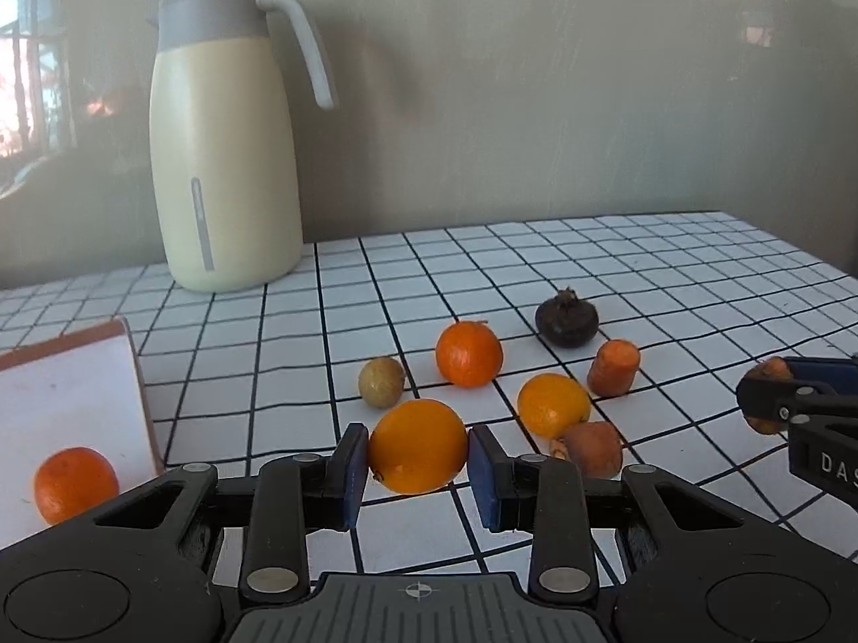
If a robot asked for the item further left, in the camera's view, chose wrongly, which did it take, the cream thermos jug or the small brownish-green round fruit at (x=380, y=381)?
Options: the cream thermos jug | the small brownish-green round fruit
the small brownish-green round fruit
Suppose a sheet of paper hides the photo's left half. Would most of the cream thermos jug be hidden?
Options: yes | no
yes
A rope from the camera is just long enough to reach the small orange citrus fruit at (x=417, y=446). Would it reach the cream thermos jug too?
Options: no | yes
no
